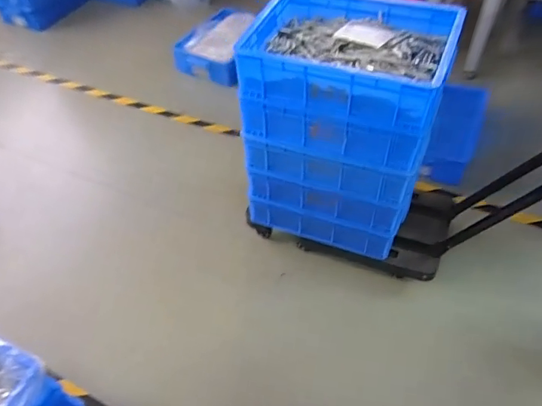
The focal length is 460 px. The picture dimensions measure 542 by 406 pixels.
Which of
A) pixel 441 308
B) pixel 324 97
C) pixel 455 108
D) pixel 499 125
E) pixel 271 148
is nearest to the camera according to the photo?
pixel 324 97

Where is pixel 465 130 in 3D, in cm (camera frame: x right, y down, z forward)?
(63.1, -22.5, 153.2)

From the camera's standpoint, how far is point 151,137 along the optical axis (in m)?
1.758

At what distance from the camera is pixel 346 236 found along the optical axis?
117.3cm

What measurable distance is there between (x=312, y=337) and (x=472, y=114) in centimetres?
94.1

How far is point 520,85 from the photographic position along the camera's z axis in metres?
1.944

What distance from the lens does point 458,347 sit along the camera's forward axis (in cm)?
109.8

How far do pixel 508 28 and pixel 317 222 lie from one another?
1446 mm

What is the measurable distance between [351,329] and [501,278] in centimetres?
41.0

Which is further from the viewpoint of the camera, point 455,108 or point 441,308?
point 455,108

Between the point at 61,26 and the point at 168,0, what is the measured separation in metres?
0.503

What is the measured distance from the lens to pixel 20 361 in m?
0.796

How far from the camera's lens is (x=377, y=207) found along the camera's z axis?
1056mm

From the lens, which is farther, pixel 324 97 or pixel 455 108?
pixel 455 108

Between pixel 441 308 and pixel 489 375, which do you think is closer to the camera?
pixel 489 375

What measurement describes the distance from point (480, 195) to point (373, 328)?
43.9 centimetres

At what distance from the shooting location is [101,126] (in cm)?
181.8

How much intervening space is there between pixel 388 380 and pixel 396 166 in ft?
1.690

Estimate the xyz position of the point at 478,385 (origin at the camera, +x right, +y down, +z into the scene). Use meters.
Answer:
(0.446, 0.395, 0.945)

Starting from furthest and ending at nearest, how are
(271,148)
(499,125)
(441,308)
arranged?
(499,125)
(441,308)
(271,148)

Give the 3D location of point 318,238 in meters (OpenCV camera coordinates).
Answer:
(0.128, 0.100, 1.219)

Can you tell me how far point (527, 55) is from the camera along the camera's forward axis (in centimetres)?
192.7

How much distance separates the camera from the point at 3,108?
1901 mm
